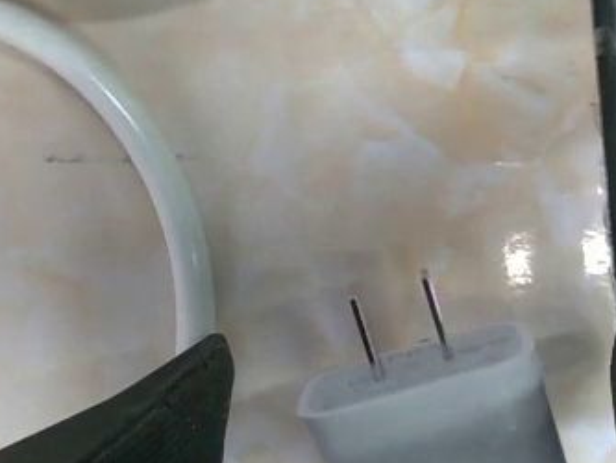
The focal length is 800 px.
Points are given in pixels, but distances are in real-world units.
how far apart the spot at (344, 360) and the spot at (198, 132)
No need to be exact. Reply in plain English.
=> approx 51mm
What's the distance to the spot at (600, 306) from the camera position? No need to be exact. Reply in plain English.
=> Depth: 148mm.
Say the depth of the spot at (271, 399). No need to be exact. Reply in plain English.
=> Looks like 158mm.
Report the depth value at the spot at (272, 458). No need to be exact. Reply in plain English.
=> About 160mm.
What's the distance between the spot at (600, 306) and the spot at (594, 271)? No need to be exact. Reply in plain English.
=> About 7mm.
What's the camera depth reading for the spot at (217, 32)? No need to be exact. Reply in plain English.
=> 149mm.
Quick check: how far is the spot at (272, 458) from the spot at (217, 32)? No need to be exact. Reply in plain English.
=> 82mm or so.
